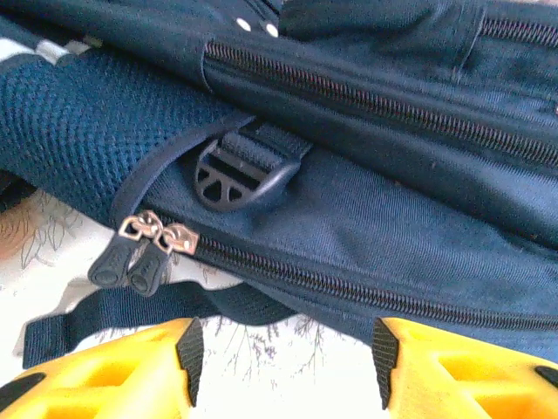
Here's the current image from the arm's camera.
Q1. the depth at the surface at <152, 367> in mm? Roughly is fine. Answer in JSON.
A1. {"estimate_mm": 67}

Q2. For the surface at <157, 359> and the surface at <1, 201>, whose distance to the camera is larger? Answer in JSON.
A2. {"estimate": "surface at <1, 201>"}

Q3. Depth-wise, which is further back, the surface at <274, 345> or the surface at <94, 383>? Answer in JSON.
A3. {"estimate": "surface at <274, 345>"}

